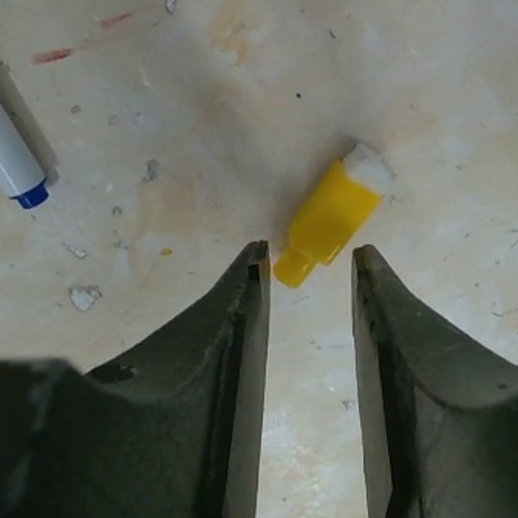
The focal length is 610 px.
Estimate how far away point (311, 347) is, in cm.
18.4
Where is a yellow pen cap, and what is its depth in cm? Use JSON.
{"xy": [333, 217], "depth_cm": 15.2}
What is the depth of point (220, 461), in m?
0.069
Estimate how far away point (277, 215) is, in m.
0.162
